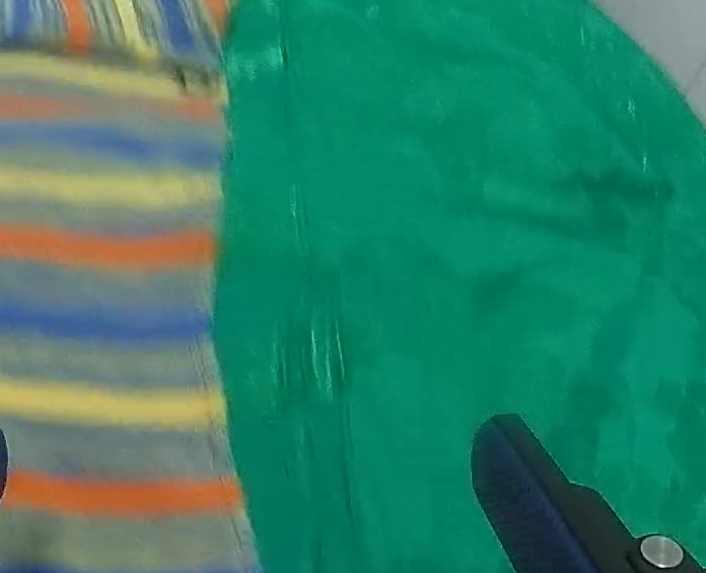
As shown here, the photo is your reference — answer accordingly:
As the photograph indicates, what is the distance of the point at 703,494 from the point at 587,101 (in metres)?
0.272

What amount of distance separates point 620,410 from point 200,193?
192mm

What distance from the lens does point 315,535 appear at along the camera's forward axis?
0.558 ft

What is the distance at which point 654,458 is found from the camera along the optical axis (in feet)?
0.775

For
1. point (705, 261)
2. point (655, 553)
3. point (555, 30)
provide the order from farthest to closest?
point (555, 30) > point (705, 261) > point (655, 553)

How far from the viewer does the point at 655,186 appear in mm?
369

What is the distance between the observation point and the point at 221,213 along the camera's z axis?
0.222m

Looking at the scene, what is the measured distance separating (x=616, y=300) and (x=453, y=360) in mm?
110

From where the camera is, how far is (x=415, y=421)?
0.206 m

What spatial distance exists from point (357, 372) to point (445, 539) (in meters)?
0.063

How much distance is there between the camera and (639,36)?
49.89 inches

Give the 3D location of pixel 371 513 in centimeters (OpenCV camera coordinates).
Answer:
(0.7, 6.8, 18.0)

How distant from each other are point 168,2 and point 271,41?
60 mm

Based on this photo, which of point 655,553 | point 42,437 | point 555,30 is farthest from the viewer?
point 555,30

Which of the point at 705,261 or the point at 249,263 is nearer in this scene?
the point at 249,263

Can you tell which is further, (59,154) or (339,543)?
(59,154)

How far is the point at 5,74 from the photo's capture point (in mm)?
229

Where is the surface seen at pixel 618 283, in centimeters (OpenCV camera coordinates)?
(13.4, 0.0, 29.6)

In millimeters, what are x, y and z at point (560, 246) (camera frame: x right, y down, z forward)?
(102, -18, 296)

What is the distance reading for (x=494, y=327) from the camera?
0.246m

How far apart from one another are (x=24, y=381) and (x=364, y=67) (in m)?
0.252

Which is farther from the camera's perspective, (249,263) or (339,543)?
(249,263)

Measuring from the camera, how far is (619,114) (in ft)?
1.327
